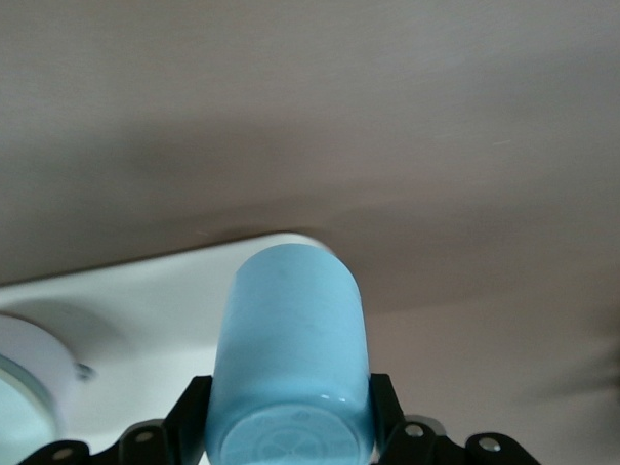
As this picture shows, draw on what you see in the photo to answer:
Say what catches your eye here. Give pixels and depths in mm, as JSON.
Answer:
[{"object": "light blue cup", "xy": [290, 362], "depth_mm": 126}, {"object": "beige tray", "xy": [110, 310], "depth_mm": 276}]

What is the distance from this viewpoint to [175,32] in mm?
228

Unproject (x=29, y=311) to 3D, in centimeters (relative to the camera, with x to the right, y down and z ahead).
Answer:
(-19.2, 5.4, 27.2)

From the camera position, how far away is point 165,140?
246mm

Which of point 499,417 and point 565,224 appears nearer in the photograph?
point 565,224

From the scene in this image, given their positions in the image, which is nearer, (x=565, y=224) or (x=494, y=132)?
(x=494, y=132)

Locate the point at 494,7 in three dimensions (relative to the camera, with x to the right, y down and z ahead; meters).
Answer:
(0.109, -0.133, 0.234)

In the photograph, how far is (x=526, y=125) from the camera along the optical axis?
0.841 feet

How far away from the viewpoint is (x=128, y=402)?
301mm

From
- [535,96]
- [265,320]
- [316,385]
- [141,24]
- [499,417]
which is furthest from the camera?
[499,417]

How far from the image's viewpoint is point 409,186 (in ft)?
0.868

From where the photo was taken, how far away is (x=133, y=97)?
237 mm

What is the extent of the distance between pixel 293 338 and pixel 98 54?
203 mm

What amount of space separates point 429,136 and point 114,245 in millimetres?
219

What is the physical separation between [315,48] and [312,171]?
72 millimetres

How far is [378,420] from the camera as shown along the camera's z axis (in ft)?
0.418

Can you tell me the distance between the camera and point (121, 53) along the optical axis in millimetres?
230

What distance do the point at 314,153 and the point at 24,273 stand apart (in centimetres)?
21.0
